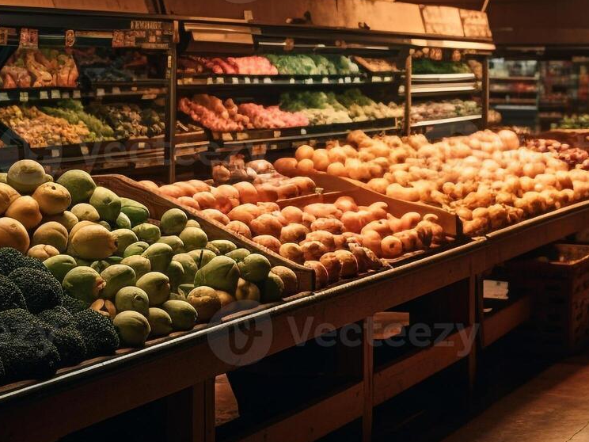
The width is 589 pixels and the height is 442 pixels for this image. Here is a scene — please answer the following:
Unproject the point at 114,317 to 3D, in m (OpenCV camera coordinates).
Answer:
(-0.55, 0.30, 3.98)

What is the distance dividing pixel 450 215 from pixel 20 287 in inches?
112

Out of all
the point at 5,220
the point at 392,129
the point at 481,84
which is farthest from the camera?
the point at 481,84

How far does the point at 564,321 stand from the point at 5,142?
3392 mm

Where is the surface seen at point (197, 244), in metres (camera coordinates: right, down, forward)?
(-0.37, 0.09, 4.85)

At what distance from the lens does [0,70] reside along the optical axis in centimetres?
609

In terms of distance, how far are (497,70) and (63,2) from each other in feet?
38.8

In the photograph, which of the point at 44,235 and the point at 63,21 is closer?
the point at 44,235

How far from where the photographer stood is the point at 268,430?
180 inches

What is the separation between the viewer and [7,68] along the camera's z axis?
625 centimetres

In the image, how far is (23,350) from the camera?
134 inches

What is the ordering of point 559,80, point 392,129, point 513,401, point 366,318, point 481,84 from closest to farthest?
point 366,318, point 513,401, point 392,129, point 481,84, point 559,80

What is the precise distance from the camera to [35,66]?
641 centimetres

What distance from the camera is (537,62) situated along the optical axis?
16.7 metres

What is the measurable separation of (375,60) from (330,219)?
433 cm

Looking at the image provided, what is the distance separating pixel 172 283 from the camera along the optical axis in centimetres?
448

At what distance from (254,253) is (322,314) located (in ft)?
1.23

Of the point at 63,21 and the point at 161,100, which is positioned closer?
the point at 63,21

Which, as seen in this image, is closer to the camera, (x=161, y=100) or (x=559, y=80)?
(x=161, y=100)

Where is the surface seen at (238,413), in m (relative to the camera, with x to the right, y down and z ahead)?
(-0.25, 0.86, 5.74)

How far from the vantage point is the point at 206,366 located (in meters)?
4.12

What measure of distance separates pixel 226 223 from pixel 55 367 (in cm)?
178

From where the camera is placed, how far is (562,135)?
10088 mm
